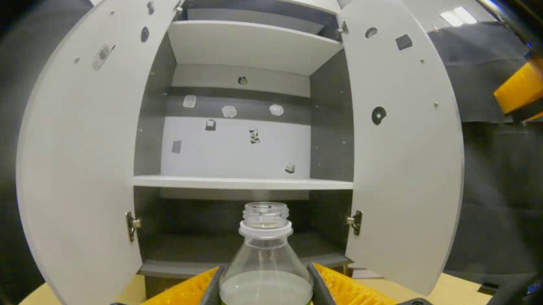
Comparing point column 372, row 301 with the white cabinet located at column 243, row 134, the nearer to the camera is point column 372, row 301.
The scene depth at point column 227, row 246 is 46.4cm.
Point column 416, row 302 lies at roughly 5.6cm from the camera.
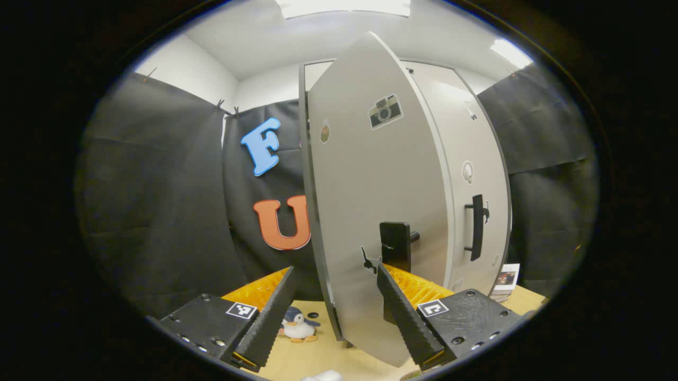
Comparing point column 276, row 198 with point column 225, row 106, the nearer to the camera is point column 276, row 198.
The scene depth at point column 219, row 181 is 73.0cm.
Point column 213, row 268 lies at roughly 56.1cm from the camera.
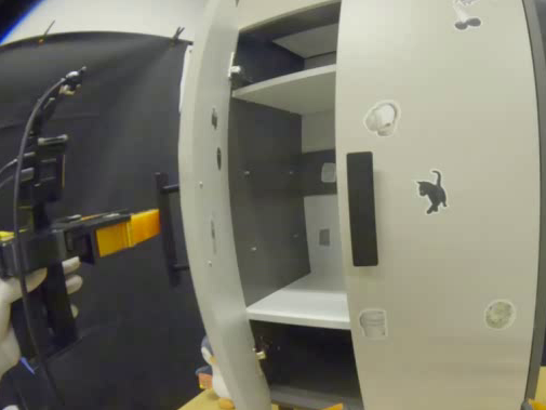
Comparing point column 475, row 325 with point column 319, row 383, the nearer to the camera is point column 475, row 325.
The scene depth at point column 439, row 352 is 39.2cm.
Point column 308, row 212 lies at roughly 82.5cm from the camera.
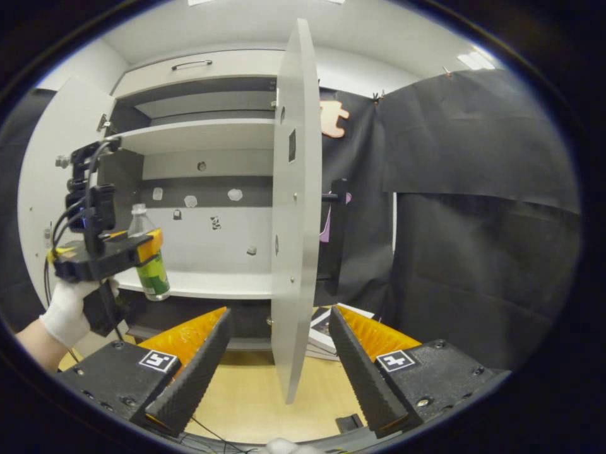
Comparing point column 177, row 212 with point column 404, row 207, the nearer to the camera is point column 177, row 212.
The scene depth at point column 232, row 108 is 58.0cm.
Point column 300, row 183 lies at roughly 18.7cm from the camera.
